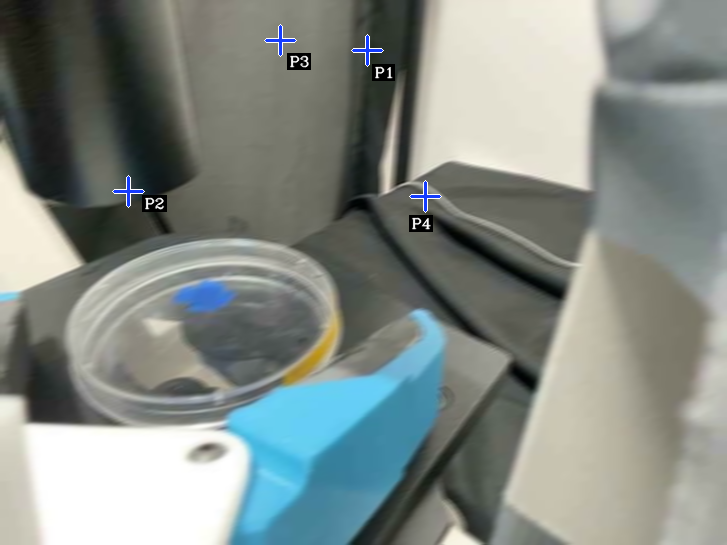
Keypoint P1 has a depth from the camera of 92.8 cm.
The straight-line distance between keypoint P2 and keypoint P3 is 75.6 cm.
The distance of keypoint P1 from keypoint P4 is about 37.6 cm.
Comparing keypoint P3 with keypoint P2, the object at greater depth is keypoint P3.
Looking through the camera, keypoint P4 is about 72.3 cm away.
